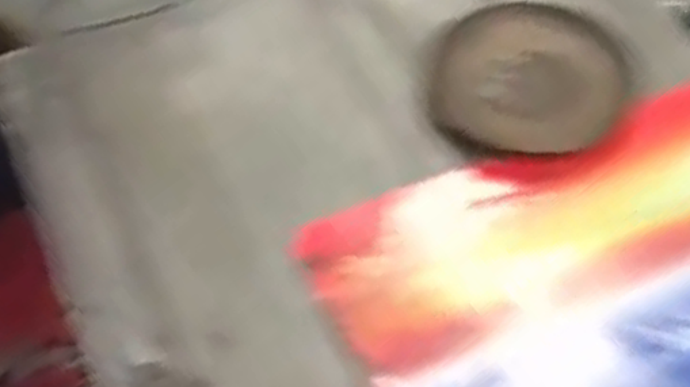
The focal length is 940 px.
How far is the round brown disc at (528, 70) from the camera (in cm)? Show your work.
Endpoints: (424, 81), (633, 81)
True size ≈ 11.6 cm
Size in pixels = 633 − 424 = 209 px
Distance from the camera = focal length × true size / size in pixels = 940 × 11.6 / 209 = 52.2 cm
